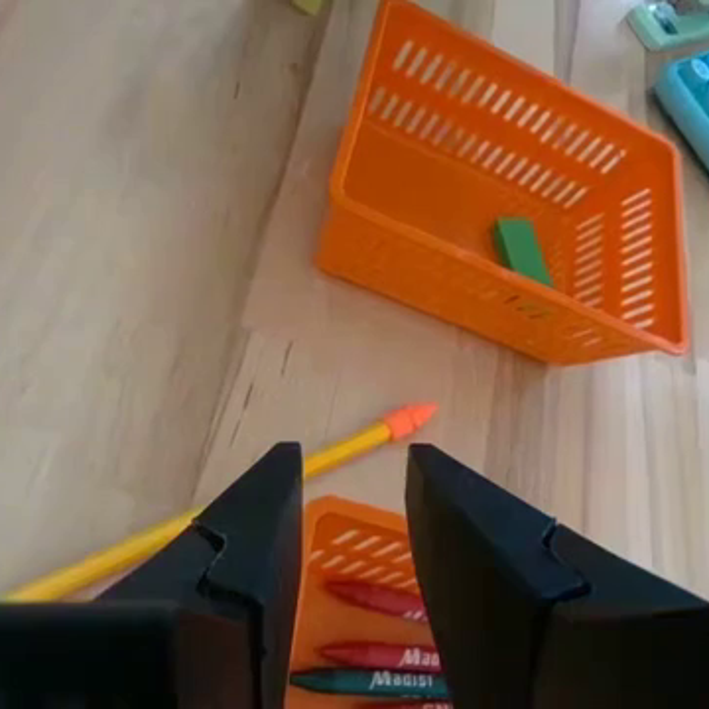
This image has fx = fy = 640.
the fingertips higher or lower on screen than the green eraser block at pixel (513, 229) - Lower
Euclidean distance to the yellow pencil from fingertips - 5.4 inches
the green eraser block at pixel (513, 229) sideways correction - Right 3.5 inches
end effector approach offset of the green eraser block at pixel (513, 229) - 8.3 inches
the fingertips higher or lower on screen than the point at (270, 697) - Higher
